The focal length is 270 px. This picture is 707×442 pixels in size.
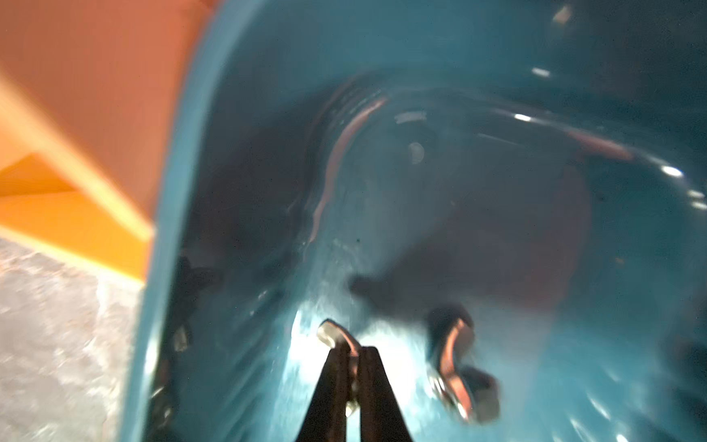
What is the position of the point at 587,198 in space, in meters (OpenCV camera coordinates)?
(0.081, -0.007, 0.095)

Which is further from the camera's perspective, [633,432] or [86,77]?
[633,432]

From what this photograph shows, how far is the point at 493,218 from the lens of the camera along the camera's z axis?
100 mm

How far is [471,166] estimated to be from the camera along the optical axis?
0.10 metres

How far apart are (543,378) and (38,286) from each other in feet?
0.79

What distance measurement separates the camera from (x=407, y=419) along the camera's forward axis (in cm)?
12.0

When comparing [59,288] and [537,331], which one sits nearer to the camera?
[537,331]

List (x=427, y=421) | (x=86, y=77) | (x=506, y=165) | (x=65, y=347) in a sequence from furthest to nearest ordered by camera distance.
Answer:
(x=65, y=347), (x=427, y=421), (x=506, y=165), (x=86, y=77)

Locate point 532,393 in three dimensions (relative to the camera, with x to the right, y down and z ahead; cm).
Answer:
(7.1, 6.4, 11.2)

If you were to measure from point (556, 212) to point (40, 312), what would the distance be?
244 millimetres

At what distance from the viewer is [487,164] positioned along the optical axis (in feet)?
0.31

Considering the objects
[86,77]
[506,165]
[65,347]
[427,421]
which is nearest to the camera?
[86,77]

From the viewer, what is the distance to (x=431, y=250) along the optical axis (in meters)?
0.11

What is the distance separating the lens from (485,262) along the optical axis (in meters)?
0.10

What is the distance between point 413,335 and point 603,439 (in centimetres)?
8.2

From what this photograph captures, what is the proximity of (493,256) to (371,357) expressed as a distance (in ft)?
0.19

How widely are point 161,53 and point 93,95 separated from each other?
13 mm

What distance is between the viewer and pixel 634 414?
0.349 feet

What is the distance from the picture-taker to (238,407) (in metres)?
0.10

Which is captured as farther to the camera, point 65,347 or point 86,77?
point 65,347

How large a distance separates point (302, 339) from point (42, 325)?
0.14 metres

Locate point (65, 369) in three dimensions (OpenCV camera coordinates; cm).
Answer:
(-15.3, 7.3, 14.6)

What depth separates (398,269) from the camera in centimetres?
10.9
